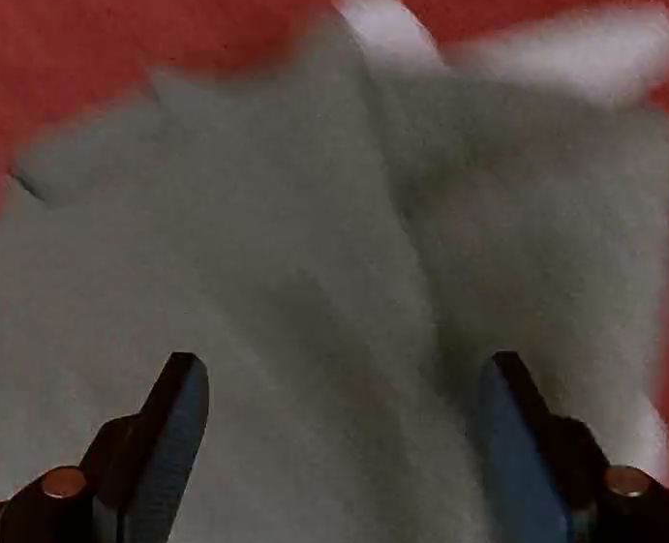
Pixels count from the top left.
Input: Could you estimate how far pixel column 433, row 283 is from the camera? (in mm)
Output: About 168 millimeters.
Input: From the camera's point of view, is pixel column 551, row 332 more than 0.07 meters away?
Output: yep
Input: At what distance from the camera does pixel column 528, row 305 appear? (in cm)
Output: Its depth is about 15.3 centimeters.
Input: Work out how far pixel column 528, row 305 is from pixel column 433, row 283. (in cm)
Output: approx 2.9 centimeters
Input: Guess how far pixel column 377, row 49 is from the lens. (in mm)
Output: 185 millimeters from the camera.
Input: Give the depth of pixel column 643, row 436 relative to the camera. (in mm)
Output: 136 millimeters, roughly.
